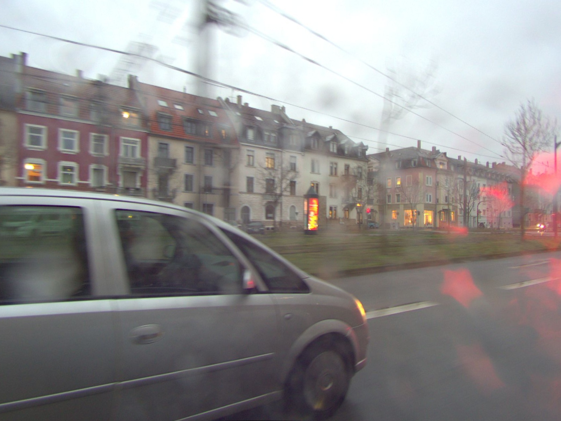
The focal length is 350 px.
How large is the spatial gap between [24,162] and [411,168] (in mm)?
67053

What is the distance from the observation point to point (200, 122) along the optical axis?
7559mm

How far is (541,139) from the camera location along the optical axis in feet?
65.7

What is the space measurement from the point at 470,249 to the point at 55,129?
36.0 meters

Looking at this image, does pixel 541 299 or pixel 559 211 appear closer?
pixel 541 299

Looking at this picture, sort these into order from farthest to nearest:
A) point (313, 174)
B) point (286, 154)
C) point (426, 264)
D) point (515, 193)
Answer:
point (313, 174) > point (286, 154) > point (515, 193) > point (426, 264)

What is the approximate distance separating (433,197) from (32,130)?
7160cm

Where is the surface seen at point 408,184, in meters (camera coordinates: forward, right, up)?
(74.29, 26.84, 5.38)

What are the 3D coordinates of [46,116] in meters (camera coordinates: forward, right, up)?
(32.24, -22.54, 8.72)

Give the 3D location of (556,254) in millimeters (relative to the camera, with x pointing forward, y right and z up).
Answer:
(11513, 8833, -1357)

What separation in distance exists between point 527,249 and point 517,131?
705cm

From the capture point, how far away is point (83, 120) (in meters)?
34.2

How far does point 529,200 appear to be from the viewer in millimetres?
60291

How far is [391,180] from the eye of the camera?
77568 mm

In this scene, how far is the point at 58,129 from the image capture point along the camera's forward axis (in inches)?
1292

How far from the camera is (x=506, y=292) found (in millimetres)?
6947

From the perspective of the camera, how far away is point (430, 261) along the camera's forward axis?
1143cm

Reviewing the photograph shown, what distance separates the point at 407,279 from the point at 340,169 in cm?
5038

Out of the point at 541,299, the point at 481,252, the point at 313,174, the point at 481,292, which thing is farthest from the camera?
the point at 313,174

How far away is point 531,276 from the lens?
906 centimetres

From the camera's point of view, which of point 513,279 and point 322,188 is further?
point 322,188

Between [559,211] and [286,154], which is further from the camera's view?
[559,211]

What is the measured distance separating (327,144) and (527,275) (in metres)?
48.7
